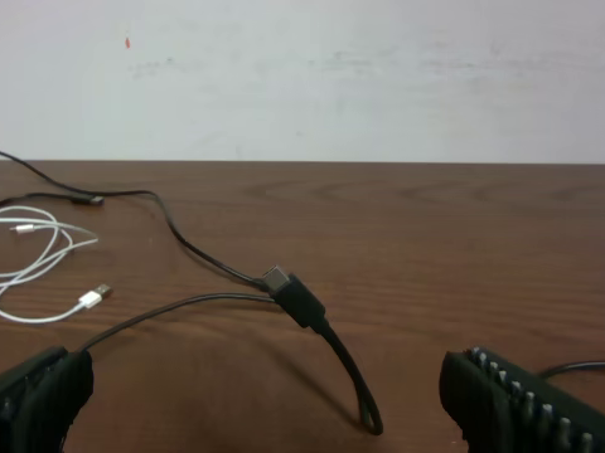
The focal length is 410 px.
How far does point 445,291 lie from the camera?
1.240 ft

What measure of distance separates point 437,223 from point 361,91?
21.7 cm

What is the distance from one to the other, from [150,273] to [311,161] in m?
0.322

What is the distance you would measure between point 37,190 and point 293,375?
0.437 meters

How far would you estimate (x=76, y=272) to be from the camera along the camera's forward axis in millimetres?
375

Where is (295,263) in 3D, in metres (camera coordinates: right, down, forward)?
(-0.008, 0.036, 0.403)

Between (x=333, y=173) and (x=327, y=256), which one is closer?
(x=327, y=256)

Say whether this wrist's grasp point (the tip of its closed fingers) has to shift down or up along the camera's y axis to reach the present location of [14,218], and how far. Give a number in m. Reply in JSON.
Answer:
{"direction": "up", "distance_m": 0.043}

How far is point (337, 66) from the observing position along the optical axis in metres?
0.553

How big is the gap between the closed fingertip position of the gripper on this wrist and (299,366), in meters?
0.213

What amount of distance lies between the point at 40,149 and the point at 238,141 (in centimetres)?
30.5

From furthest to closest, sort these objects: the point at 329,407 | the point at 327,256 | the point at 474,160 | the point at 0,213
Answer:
the point at 474,160
the point at 0,213
the point at 327,256
the point at 329,407

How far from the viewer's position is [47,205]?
1.579ft

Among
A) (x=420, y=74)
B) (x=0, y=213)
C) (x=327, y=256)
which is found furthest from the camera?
(x=420, y=74)

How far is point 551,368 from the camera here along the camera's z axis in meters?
0.311

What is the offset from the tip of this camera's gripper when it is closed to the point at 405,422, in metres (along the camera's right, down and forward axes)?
(0.074, 0.091, 0.171)

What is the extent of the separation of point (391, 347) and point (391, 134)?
371mm

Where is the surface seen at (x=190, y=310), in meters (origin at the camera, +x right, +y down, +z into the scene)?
(-0.095, 0.071, 0.340)

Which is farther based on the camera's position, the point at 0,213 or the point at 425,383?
the point at 0,213

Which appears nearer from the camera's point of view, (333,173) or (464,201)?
(464,201)

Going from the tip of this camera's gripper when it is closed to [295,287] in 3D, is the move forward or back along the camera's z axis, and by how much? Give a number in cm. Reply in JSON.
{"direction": "forward", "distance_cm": 5.6}

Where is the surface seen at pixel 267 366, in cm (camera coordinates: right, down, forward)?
(-2.6, 10.2, 29.6)

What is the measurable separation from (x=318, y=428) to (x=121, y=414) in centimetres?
12.7

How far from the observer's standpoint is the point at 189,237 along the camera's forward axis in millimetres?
435

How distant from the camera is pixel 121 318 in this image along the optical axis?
32.7 cm

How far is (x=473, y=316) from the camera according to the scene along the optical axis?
0.353 meters

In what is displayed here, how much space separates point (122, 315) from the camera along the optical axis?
13.05 inches
